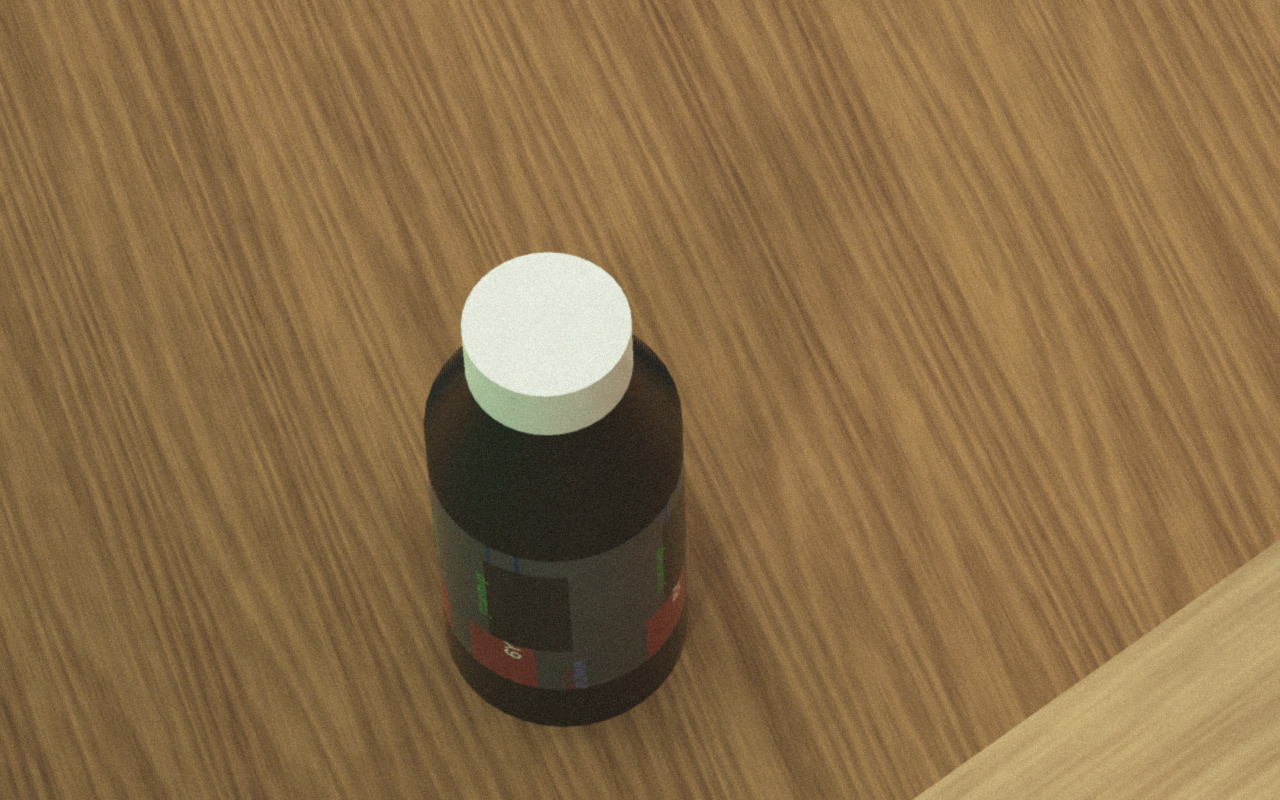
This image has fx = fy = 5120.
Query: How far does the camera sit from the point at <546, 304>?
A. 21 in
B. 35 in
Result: B
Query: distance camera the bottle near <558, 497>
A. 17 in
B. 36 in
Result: B
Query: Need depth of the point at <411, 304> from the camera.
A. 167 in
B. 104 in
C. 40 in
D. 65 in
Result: C
